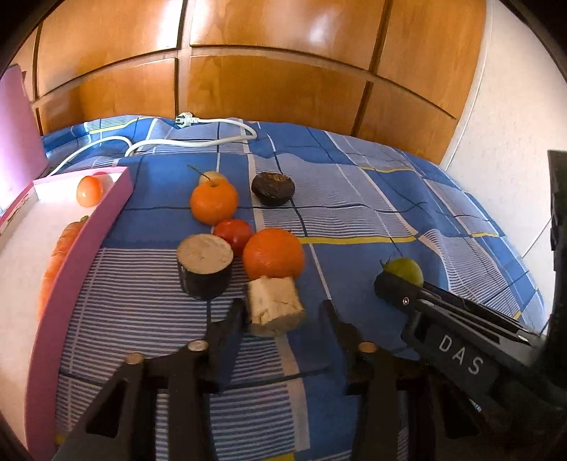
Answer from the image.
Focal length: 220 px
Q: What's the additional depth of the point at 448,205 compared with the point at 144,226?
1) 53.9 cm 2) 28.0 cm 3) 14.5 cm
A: 3) 14.5 cm
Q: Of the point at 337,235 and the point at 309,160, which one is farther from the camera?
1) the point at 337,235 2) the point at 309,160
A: 2) the point at 309,160
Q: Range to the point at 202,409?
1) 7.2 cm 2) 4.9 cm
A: 2) 4.9 cm
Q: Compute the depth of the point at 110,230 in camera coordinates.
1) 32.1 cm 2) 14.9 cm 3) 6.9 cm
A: 2) 14.9 cm
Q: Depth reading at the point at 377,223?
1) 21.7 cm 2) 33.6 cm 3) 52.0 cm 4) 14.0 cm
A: 1) 21.7 cm
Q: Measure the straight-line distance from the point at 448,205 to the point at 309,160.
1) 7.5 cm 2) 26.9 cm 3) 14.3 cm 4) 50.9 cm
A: 2) 26.9 cm
